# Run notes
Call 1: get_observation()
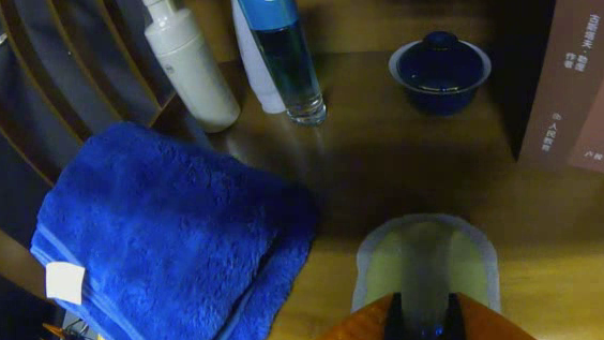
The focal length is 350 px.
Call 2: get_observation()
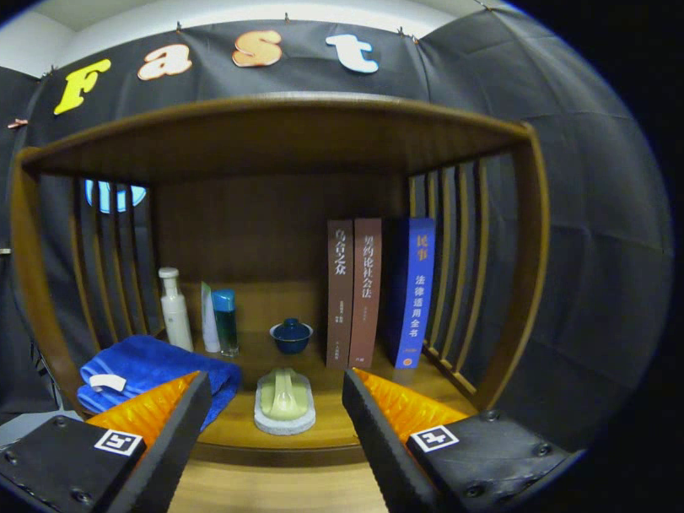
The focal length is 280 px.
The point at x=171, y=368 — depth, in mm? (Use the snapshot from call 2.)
Close to 271 mm.

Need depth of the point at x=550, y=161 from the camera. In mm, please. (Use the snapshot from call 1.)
190 mm.

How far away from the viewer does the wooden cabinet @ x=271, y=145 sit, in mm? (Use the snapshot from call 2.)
It's roughly 288 mm from the lens.

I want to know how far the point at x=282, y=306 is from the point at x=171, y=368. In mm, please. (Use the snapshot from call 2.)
Around 285 mm, point to point.

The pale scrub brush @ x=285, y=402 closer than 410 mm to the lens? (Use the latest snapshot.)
Yes

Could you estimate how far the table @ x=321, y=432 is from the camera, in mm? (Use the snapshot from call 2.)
Estimated at 260 mm.

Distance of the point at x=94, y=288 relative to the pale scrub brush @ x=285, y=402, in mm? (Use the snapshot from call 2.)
They're about 337 mm apart.

